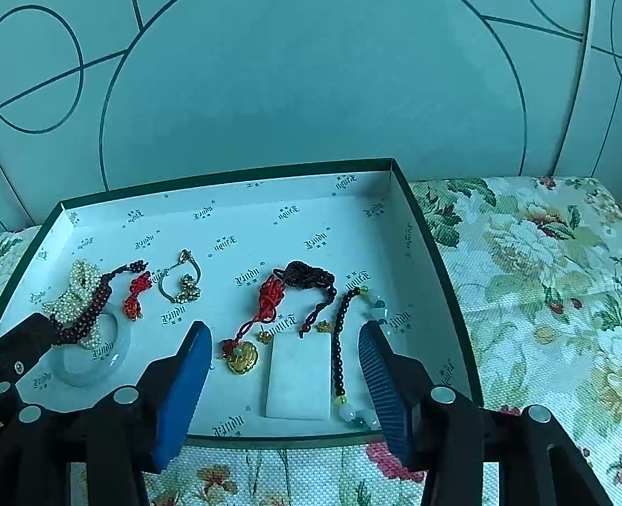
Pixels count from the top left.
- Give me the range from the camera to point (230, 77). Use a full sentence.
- The estimated depth of point (230, 77) from the camera is 27.2 cm.
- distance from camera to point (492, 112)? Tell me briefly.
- The distance between the lens and point (492, 112) is 31.0 cm.
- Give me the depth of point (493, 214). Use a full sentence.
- From the look of it, point (493, 214) is 27.7 cm from the camera.
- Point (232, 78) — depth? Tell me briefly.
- The camera sees point (232, 78) at a depth of 27.3 cm.
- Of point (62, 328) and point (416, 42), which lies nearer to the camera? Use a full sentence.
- Between point (416, 42) and point (62, 328), the nearer to the camera turns out to be point (62, 328).
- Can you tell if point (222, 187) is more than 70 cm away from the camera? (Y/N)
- N.
